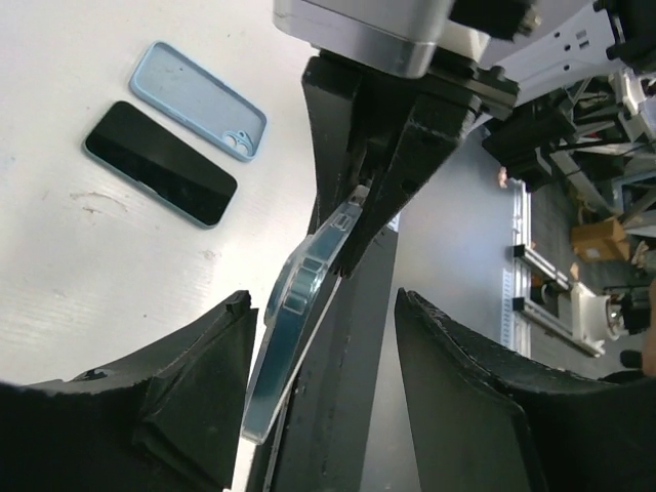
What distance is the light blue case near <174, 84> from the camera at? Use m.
Around 0.435m
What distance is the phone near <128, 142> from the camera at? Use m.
Around 0.393m
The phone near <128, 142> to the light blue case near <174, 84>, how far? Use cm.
Around 9.1cm
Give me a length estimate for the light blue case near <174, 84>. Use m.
Around 0.154m
